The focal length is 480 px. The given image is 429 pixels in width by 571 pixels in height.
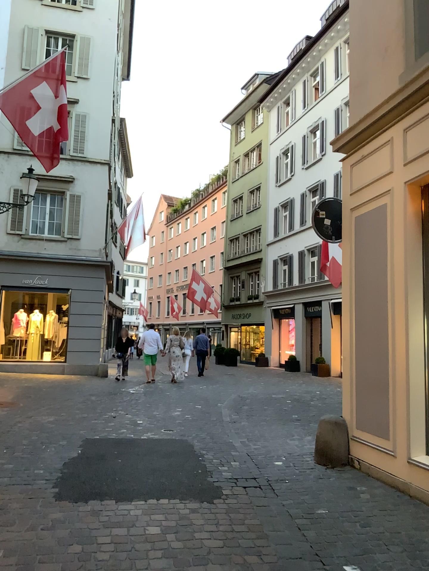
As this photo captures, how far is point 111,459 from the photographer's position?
4.75 meters

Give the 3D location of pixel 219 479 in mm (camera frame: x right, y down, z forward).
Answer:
(48, 1806, 4281)

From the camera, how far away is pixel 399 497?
3969 mm

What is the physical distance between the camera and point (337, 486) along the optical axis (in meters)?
4.18

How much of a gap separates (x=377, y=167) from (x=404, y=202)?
0.64 meters

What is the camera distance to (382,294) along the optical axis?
458 centimetres

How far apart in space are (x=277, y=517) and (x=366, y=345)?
2.04 meters

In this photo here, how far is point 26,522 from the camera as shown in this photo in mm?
3258

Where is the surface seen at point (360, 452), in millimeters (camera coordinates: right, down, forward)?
(1454, 1729, 4730)

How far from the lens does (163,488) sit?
159 inches

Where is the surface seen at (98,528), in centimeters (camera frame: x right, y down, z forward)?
(-78, 170, 323)

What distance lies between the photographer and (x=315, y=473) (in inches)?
177

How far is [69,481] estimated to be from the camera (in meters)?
4.11

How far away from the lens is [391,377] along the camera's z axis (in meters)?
4.38
